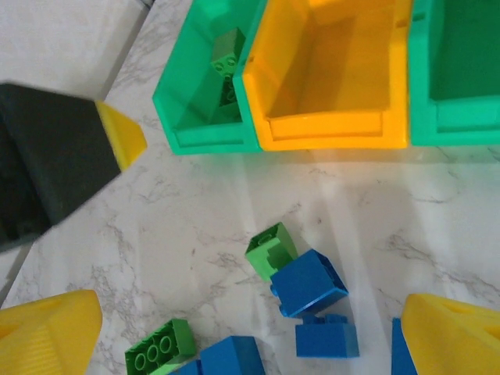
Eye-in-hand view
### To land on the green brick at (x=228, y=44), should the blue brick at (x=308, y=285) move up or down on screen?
up

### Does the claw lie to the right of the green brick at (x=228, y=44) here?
yes

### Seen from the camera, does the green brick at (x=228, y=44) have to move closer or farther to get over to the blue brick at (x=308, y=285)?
closer

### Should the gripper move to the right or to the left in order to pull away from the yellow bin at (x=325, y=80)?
left

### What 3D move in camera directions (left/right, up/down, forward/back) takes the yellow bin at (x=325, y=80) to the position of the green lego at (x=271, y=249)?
left: 5.8 cm, down: 15.4 cm and back: 6.6 cm

